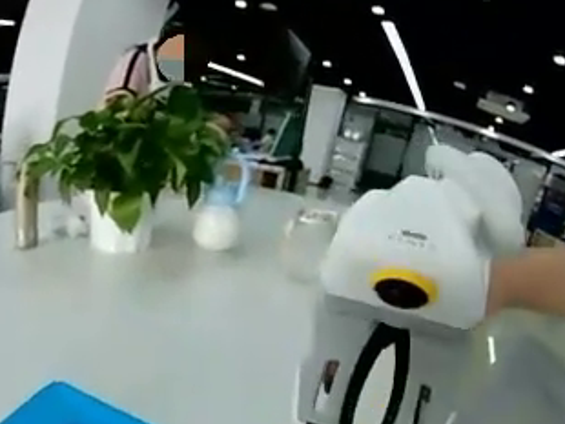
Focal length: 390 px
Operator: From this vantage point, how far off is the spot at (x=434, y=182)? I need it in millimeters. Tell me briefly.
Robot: Roughly 157 millimetres from the viewpoint.
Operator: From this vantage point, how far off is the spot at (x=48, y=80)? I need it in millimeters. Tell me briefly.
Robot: Roughly 2468 millimetres from the viewpoint.
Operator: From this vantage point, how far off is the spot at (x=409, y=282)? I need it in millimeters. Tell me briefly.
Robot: Roughly 138 millimetres from the viewpoint.
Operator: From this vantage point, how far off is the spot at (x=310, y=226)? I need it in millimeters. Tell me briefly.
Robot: Roughly 670 millimetres from the viewpoint.
